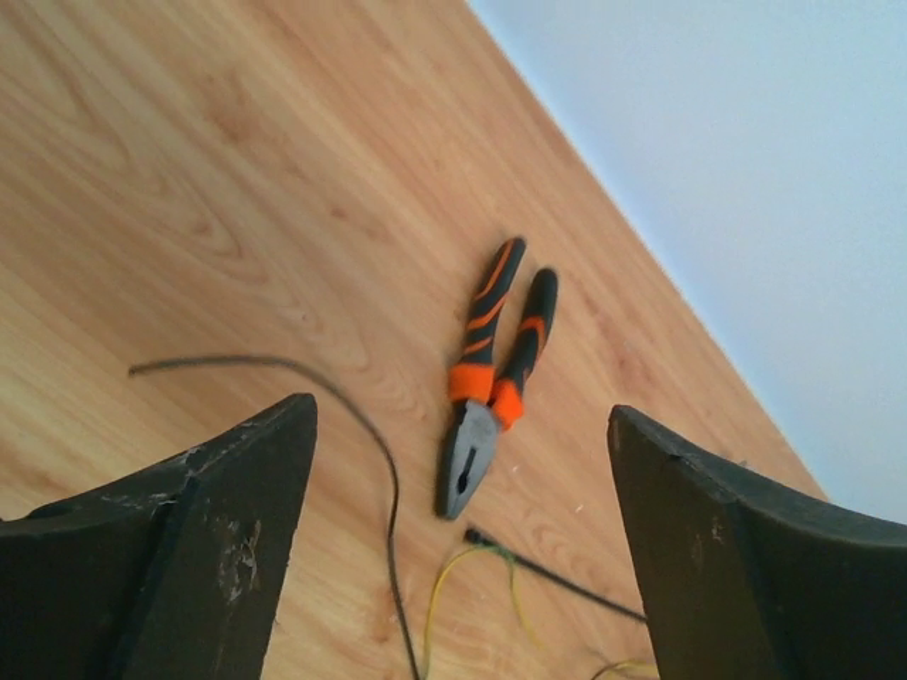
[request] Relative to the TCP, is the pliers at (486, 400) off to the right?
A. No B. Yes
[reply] B
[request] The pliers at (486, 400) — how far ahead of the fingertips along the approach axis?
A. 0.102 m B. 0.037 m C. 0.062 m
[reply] A
